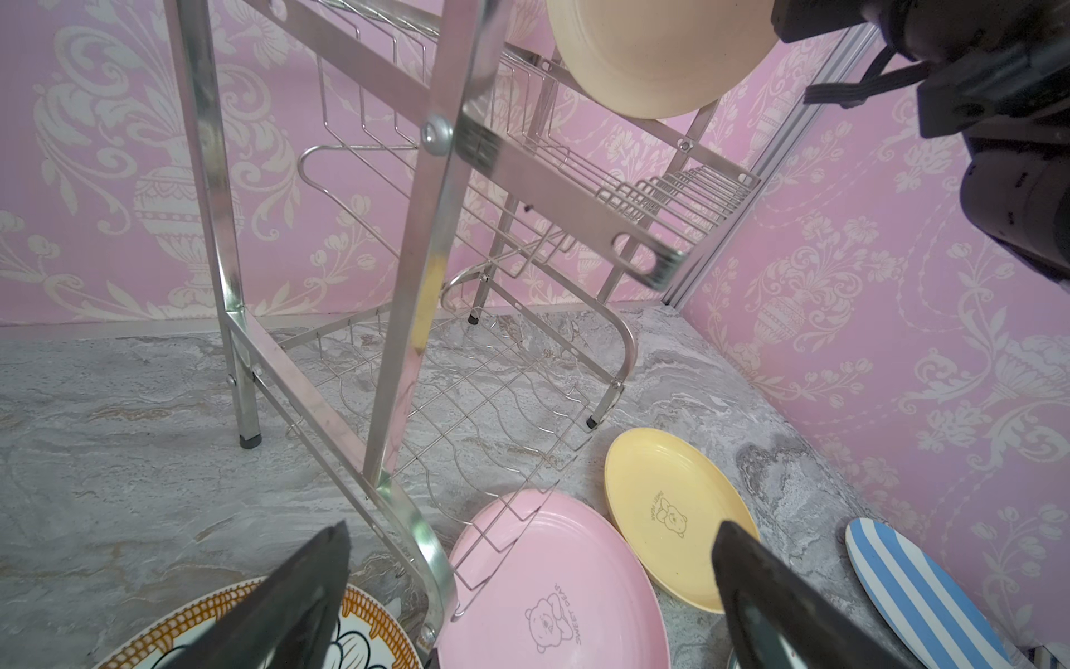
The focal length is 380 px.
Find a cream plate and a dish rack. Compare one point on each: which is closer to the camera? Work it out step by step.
Cream plate: pixel (663, 59), depth ~ 28.0 cm
Dish rack: pixel (462, 386), depth ~ 48.2 cm
Comparison: 28.0 < 48.2
Answer: cream plate
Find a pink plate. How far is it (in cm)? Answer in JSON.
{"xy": [566, 607], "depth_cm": 33.8}
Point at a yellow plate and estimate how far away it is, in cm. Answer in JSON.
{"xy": [670, 495], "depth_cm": 47.4}
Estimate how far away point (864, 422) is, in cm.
66.6
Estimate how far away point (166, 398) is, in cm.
34.2
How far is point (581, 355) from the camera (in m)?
0.50
